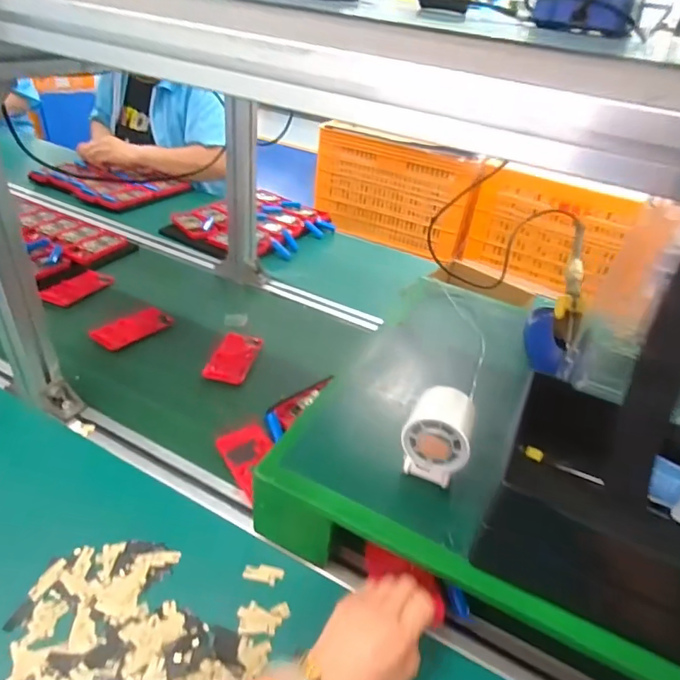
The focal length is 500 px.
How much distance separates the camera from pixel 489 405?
60.2 cm

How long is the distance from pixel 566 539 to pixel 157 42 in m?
0.60

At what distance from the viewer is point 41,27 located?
438 mm

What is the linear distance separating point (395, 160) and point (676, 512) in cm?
161.8

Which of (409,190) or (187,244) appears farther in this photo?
(409,190)

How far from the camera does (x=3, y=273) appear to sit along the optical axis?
540mm

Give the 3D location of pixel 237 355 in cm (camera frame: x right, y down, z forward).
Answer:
(-16.2, 2.5, 78.7)

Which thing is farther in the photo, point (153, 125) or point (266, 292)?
point (153, 125)

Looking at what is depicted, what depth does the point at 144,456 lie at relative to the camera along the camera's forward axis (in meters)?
0.62

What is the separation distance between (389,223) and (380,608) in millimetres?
1707

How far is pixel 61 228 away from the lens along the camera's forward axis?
1019 mm

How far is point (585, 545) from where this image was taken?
0.52 m

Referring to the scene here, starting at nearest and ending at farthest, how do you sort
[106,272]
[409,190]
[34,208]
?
[106,272], [34,208], [409,190]

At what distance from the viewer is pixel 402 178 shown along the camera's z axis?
1860 mm

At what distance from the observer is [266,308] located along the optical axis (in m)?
0.93

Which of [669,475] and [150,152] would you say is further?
[150,152]

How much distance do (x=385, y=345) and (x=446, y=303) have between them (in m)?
0.13

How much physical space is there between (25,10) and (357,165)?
60.27 inches

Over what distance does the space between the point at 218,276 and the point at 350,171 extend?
108.4cm

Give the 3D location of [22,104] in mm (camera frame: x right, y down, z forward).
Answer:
(-1090, -809, 1713)

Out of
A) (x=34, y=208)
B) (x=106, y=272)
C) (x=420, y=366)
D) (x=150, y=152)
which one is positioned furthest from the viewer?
(x=150, y=152)

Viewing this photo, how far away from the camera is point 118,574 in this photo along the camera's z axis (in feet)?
1.63

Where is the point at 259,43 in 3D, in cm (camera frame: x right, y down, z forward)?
(-5.3, -19.4, 32.5)
